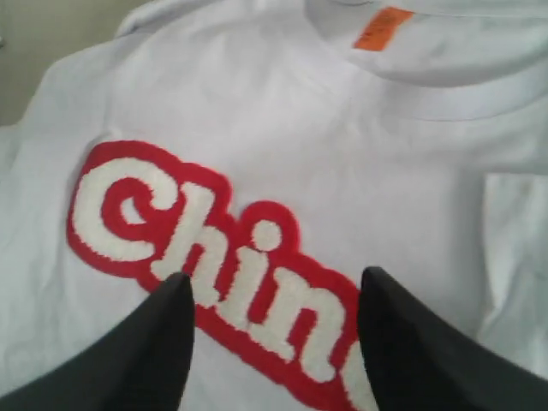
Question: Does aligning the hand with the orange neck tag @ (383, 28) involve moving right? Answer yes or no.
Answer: yes

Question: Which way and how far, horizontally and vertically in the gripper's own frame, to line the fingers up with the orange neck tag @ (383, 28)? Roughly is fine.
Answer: 6cm right / 7cm up

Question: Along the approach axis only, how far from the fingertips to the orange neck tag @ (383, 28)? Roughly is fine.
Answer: 14cm

